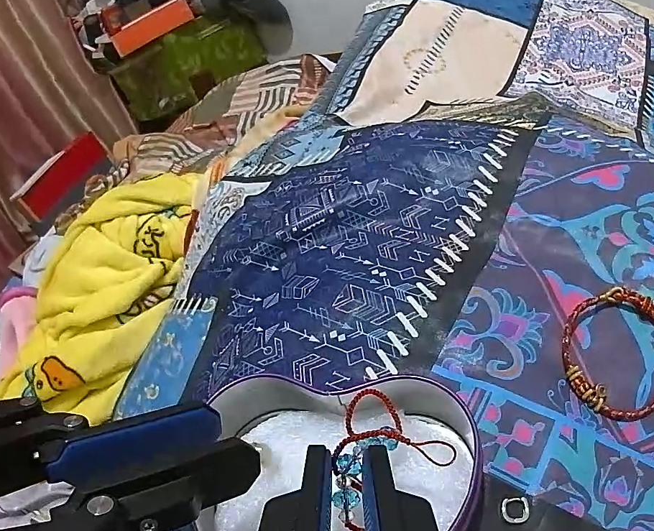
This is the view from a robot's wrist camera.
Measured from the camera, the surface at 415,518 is 0.080 m away.
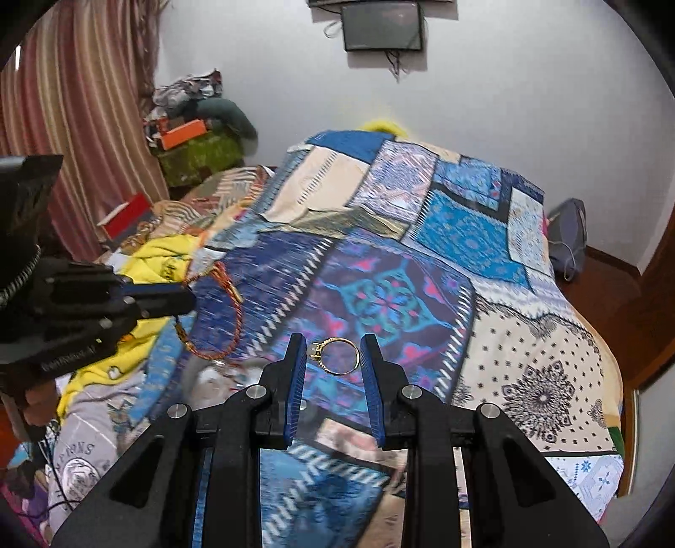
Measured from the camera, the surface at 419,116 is 1.119 m away.
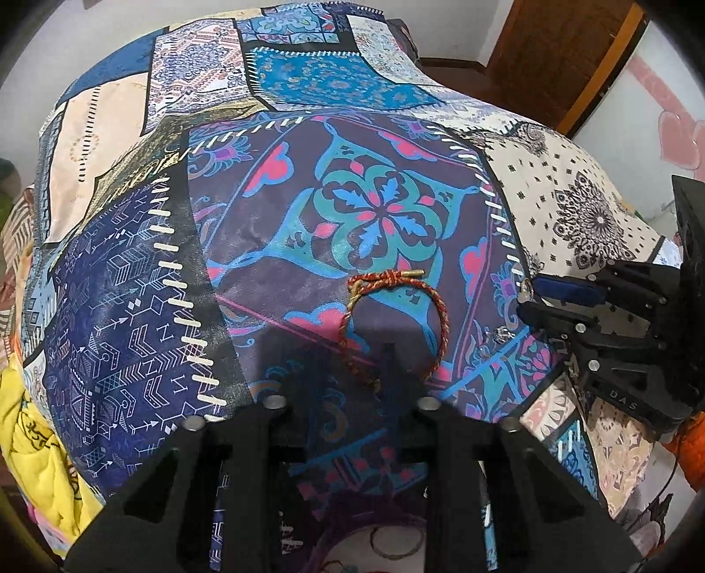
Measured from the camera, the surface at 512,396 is 0.130 m away.
